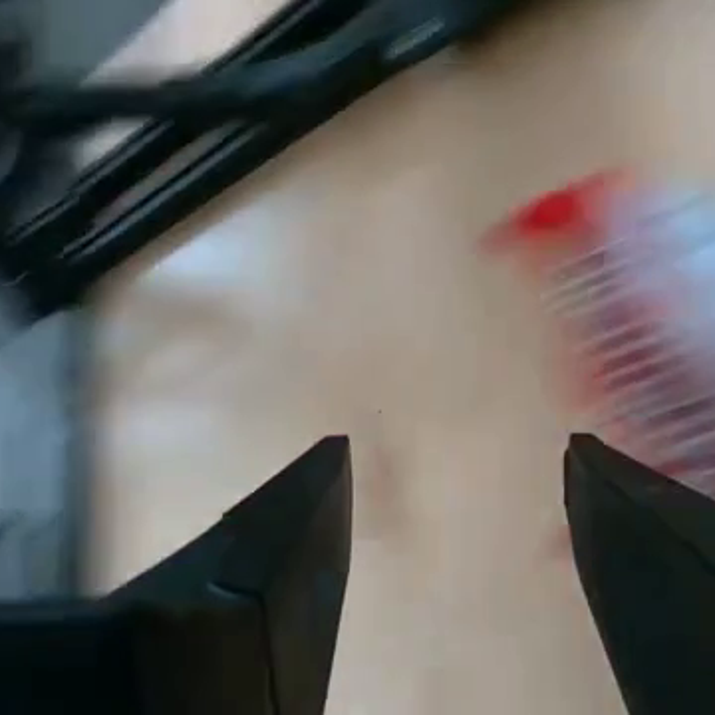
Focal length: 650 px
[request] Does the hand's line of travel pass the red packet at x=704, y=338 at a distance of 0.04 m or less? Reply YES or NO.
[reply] NO
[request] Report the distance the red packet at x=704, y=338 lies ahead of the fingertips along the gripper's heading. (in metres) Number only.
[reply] 0.116
